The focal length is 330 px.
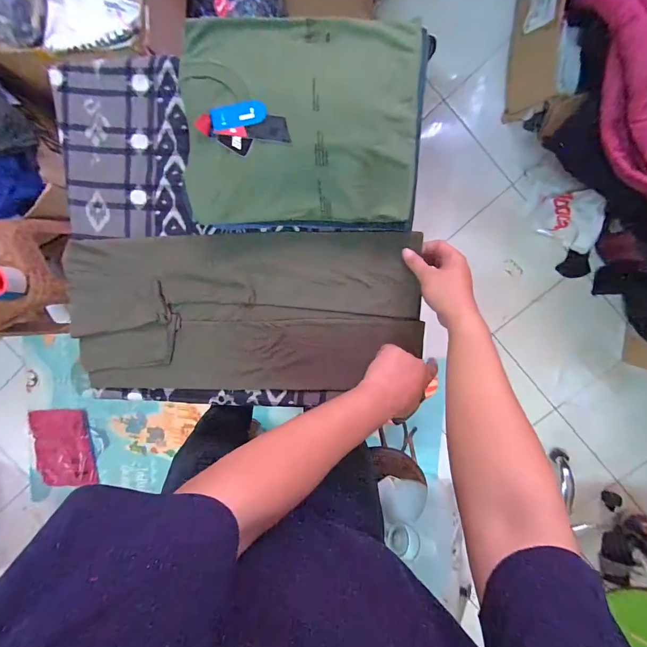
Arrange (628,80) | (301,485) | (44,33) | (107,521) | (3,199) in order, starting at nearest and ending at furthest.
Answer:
(107,521) < (301,485) < (628,80) < (44,33) < (3,199)

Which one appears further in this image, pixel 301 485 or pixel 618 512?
pixel 618 512

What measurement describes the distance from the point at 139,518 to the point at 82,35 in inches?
53.30

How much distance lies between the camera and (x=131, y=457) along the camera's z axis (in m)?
1.55

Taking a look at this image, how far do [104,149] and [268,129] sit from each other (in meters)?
0.33

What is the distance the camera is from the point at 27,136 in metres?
1.10

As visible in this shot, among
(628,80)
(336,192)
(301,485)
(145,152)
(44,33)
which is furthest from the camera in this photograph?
(44,33)

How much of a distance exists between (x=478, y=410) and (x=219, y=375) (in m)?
0.44

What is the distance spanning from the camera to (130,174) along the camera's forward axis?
23.00 inches

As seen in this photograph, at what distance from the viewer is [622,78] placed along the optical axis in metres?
0.83

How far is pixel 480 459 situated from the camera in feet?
1.23

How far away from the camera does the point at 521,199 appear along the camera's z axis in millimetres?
1268

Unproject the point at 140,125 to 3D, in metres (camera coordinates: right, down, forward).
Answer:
(-0.320, -0.347, 0.578)

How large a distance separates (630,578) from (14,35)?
2.99 metres

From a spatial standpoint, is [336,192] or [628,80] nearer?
[336,192]

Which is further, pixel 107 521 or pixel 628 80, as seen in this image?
pixel 628 80

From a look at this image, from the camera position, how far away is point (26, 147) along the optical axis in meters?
1.11

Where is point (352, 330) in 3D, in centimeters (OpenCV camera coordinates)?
(5.1, 1.2, 57.7)

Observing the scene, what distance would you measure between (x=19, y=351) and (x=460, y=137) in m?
2.14

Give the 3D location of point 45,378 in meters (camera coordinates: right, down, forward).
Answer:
(-1.317, 0.261, 1.561)

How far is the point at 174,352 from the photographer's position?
24.55 inches

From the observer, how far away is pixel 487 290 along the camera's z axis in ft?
4.60

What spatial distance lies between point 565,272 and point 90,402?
6.903 ft
